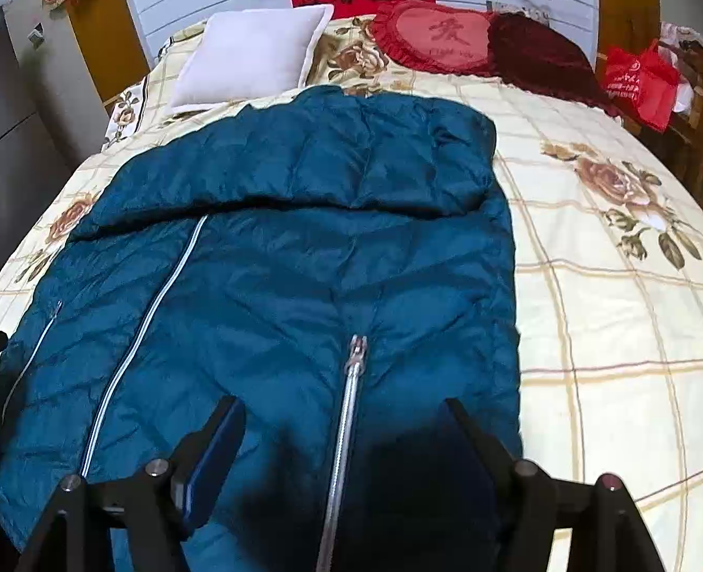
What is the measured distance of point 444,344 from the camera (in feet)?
0.57

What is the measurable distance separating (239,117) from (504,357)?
0.37m

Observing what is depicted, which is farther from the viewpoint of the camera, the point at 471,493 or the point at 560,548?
the point at 560,548

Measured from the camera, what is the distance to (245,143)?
301mm

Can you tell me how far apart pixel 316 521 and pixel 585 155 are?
548 mm

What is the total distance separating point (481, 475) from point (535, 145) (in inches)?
18.67

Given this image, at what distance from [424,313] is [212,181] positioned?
0.751ft

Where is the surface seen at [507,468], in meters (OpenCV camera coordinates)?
(0.042, 0.047, 0.069)

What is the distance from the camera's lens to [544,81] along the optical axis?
714 mm

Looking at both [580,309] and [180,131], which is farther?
[180,131]

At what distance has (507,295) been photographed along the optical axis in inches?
7.73

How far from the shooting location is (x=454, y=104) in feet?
0.99

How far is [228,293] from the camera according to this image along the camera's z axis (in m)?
0.22

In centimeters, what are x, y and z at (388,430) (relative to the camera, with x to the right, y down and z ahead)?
(1.9, 7.0, 14.8)

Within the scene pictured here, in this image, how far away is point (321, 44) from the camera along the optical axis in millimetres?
812

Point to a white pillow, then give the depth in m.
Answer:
(247,61), 0.672 m

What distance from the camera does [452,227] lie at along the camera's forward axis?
0.761 ft

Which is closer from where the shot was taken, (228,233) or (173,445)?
(173,445)
